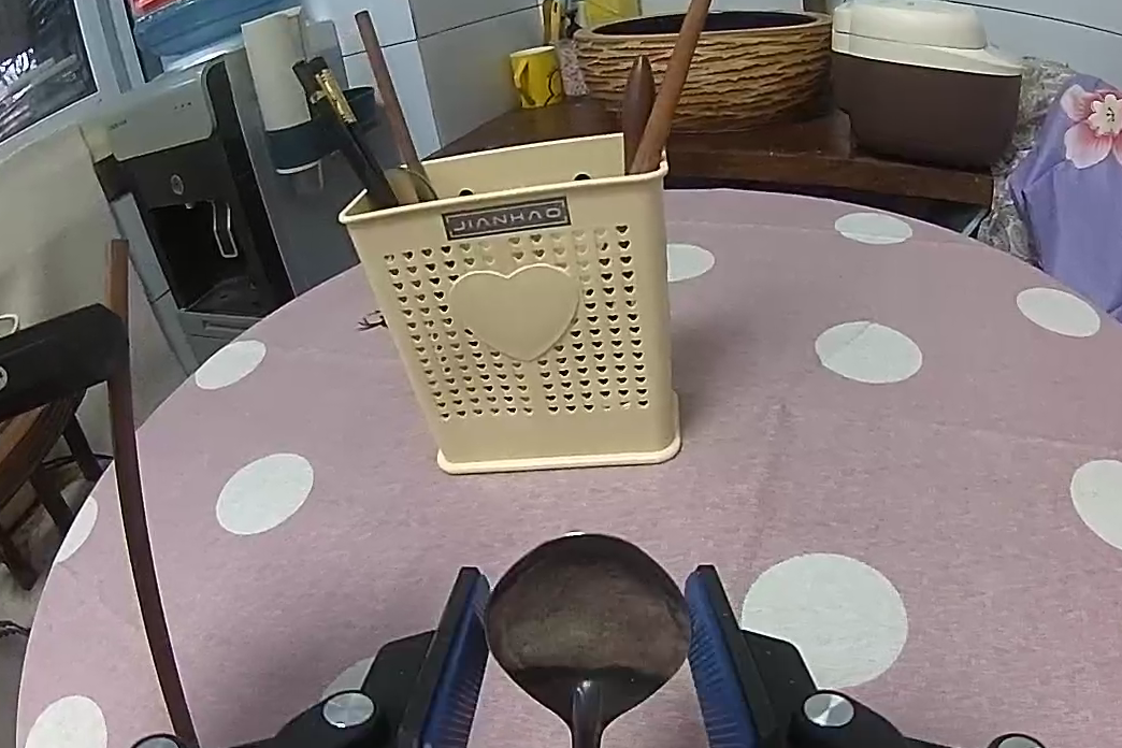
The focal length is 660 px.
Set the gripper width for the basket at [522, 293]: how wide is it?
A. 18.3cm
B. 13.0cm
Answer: B
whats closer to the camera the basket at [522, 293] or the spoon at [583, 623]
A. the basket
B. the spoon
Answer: B
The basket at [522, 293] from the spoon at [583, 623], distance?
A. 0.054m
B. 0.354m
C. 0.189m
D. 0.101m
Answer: C
